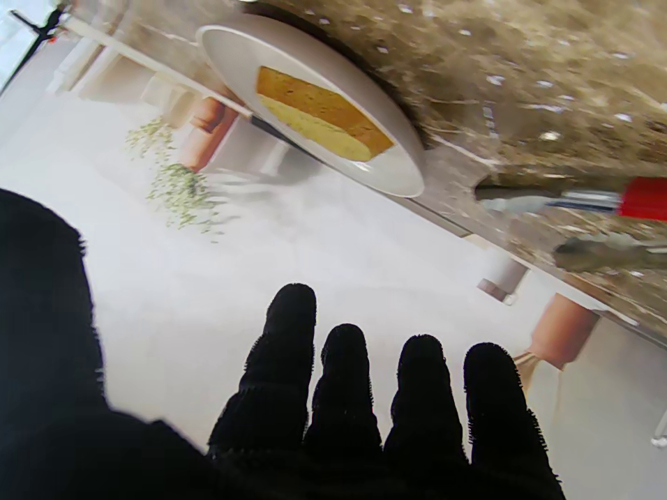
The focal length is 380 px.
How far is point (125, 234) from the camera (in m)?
0.844
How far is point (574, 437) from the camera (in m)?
0.548
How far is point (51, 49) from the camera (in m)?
1.009
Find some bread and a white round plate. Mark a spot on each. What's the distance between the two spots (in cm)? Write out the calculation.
Bread: pixel (318, 114), depth ≈ 36.2 cm
White round plate: pixel (296, 51), depth ≈ 25.7 cm
Difference in the image plane ≈ 1.3 cm
Depth difference = 36.2 − 25.7 = 10.5 cm
Total distance = √(difference in the image plane² + depth difference²) = √(1.3² + 10.5²) = 10.6 cm
